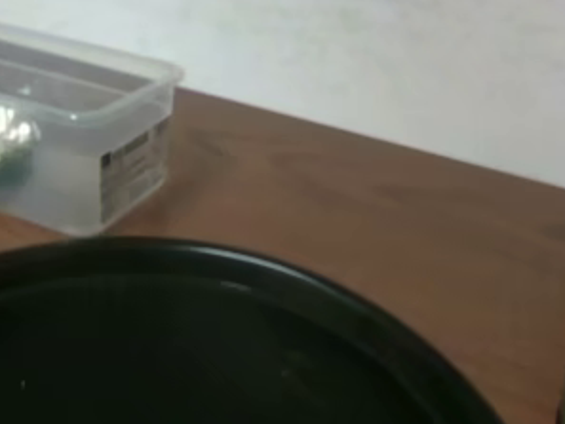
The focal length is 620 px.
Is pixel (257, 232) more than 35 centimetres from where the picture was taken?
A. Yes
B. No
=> A.
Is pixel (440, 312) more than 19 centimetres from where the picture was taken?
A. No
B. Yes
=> B.
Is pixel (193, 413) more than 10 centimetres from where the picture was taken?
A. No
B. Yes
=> B.
